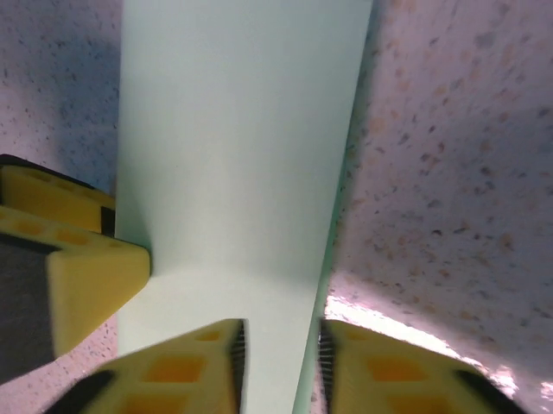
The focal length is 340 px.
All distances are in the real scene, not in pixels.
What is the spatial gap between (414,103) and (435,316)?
0.205ft

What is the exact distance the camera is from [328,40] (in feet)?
0.330

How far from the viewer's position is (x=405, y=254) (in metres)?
0.102

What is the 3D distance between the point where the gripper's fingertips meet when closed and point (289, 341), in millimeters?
36

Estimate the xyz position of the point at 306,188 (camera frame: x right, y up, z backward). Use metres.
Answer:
(0.009, 0.007, -0.111)

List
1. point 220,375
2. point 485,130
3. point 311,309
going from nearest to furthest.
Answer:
point 220,375
point 485,130
point 311,309

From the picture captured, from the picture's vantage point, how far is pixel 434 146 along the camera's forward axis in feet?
0.306

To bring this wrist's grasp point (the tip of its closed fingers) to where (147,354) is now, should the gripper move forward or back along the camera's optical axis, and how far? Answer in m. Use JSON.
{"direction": "back", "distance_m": 0.024}

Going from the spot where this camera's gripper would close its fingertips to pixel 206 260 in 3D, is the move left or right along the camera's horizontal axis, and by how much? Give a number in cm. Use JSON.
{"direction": "left", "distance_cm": 2.8}

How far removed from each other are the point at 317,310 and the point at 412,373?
2.19 inches

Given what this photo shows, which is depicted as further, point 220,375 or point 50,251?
point 50,251

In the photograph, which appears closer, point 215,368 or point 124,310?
point 215,368

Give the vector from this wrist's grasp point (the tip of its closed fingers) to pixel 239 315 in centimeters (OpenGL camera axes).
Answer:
(-1.6, -0.6, -3.7)

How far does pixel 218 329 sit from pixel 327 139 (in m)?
0.064

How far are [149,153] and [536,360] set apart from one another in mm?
136

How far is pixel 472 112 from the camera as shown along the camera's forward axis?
0.287 ft

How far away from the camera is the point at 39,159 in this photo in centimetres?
20.1

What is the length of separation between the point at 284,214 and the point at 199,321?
0.058 meters

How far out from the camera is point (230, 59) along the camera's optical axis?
10.9cm

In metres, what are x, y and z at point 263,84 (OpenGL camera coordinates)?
(-0.005, 0.040, -0.108)

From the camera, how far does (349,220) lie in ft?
0.357

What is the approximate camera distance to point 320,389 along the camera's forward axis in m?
0.124

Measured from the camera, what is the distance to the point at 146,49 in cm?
11.7

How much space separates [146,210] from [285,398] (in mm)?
92

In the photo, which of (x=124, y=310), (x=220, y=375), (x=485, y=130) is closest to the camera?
(x=220, y=375)

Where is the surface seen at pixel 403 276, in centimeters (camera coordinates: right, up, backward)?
(3.8, -2.0, -10.3)

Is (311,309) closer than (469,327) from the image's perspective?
No
